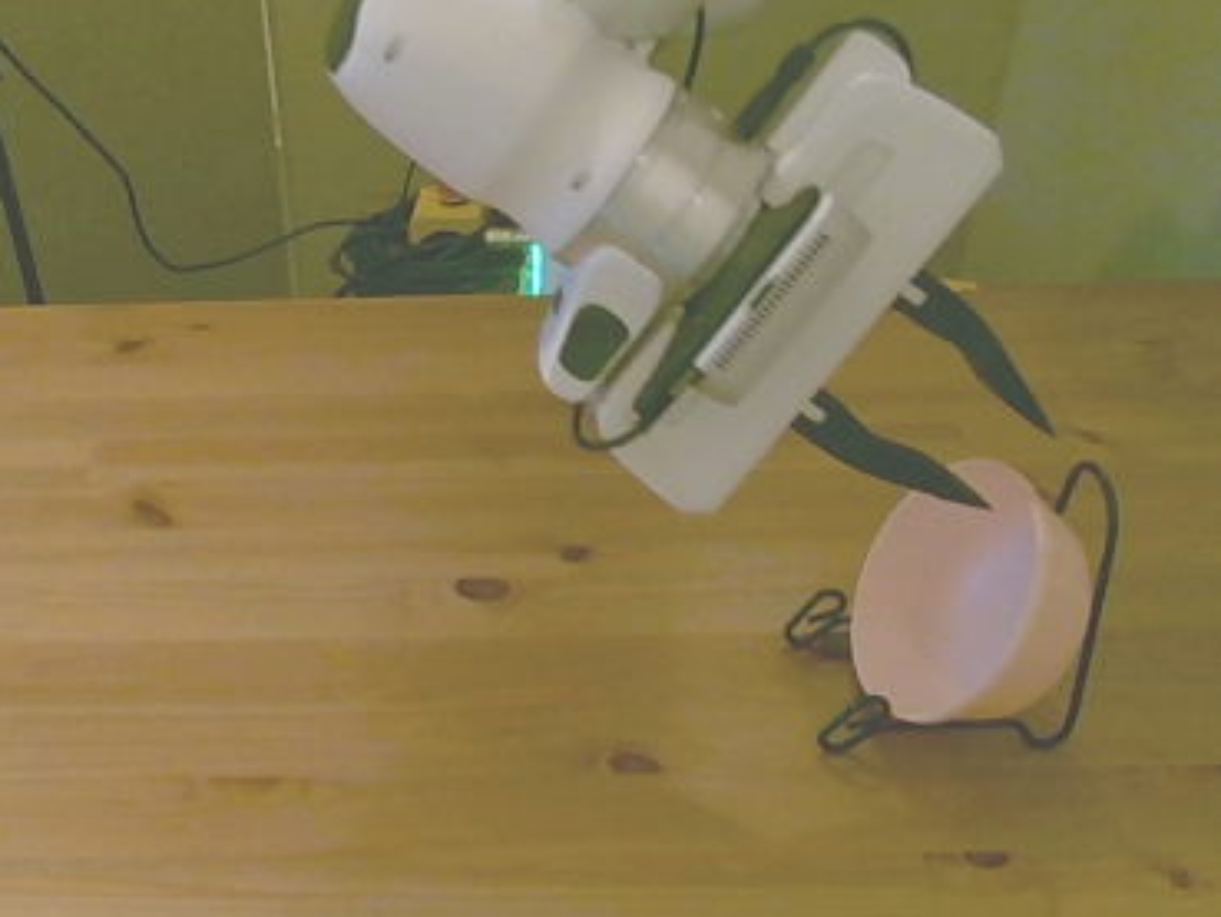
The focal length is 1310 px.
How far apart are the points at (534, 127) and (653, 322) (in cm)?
9.3
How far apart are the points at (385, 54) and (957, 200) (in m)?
0.232
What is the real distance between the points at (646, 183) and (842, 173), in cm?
8.4
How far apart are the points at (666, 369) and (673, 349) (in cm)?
1.1
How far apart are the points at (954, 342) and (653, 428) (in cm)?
12.8
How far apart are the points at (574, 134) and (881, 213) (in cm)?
13.0
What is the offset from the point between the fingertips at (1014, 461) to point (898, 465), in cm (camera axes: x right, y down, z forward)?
-5.3, 0.1, -0.7
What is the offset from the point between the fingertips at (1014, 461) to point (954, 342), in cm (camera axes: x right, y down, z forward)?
-3.6, -5.1, -2.5
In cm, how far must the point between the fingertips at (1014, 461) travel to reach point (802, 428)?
9.6
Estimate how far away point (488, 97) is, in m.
0.493
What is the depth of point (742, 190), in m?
0.506
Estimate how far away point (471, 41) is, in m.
0.490
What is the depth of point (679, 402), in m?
0.554
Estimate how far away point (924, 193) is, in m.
0.518
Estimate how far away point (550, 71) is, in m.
0.494
